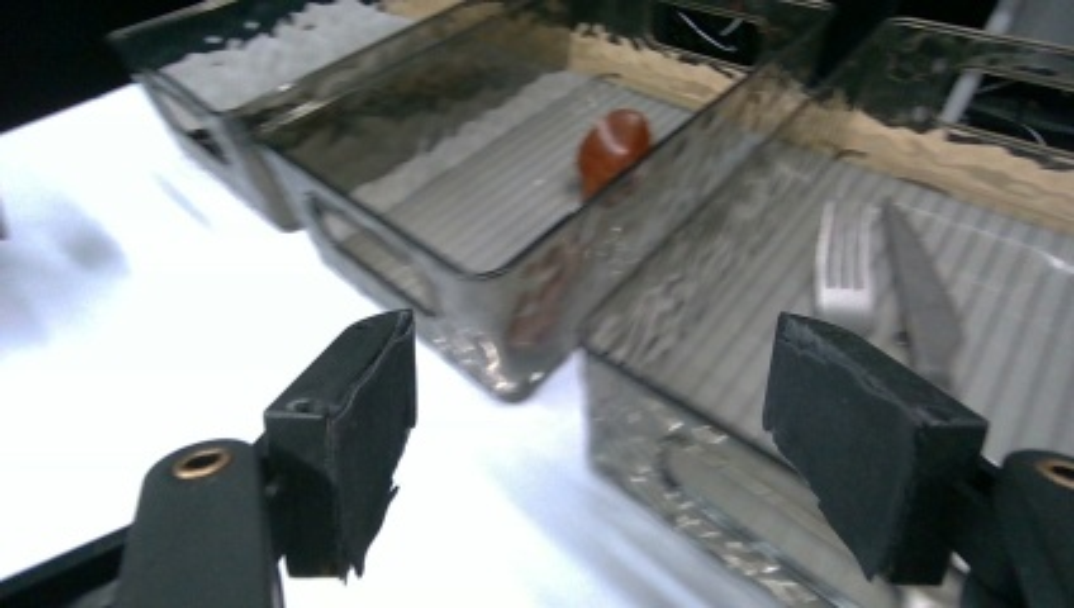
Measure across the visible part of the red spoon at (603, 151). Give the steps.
Actual size ~ 5.0 cm
Opposite edges: (578, 172), (644, 120)
Apparent size = sqrt((644 - 578)**2 + (172 - 120)**2) = 84 px
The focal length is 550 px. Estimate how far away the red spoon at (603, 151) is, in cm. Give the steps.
Distance from the camera = focal length * actual size / apparent size = 550 * 5.0 / 84 = 32.7 cm
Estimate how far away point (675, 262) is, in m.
0.19
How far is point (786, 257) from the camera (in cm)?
26.9
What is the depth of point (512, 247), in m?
0.29
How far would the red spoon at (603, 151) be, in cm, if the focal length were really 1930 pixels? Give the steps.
Distance from the camera = focal length * actual size / apparent size = 1930 * 5.0 / 84 = 114.9 cm
